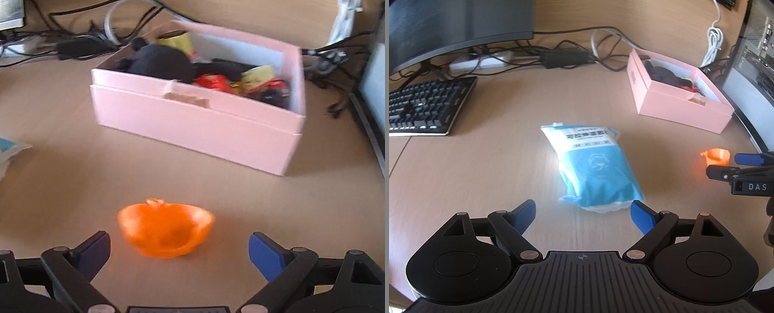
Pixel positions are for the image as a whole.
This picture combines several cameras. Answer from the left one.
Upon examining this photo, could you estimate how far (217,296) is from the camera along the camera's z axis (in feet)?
0.47

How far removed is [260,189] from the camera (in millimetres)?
213

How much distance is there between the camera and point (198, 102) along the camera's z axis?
0.20 meters

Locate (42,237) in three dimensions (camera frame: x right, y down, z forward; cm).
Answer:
(-11.3, 6.0, 16.4)

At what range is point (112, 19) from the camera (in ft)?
1.32

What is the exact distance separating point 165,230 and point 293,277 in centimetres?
8.4

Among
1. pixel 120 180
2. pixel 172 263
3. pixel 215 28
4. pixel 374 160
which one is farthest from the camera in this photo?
pixel 215 28

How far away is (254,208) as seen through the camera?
0.647 feet

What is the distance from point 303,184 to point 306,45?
25.2 cm

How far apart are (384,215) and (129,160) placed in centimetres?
25.1

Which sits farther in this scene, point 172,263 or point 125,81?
point 125,81

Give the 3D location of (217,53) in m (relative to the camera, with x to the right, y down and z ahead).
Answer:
(0.037, -0.145, 0.344)

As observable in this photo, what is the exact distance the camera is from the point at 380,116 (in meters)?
0.25

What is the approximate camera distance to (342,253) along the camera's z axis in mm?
170

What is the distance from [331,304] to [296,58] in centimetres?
29.6

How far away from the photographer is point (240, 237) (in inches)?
6.97

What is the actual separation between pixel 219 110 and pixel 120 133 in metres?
0.11

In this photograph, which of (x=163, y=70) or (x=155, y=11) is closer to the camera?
(x=163, y=70)

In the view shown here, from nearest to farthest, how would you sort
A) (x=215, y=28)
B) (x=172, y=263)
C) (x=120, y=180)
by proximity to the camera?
(x=172, y=263), (x=120, y=180), (x=215, y=28)

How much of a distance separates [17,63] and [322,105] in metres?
0.52

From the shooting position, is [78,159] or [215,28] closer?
[78,159]

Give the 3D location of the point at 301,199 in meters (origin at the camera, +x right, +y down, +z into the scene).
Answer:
(0.095, 0.036, 0.208)

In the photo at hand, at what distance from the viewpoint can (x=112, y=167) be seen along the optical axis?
21.9cm
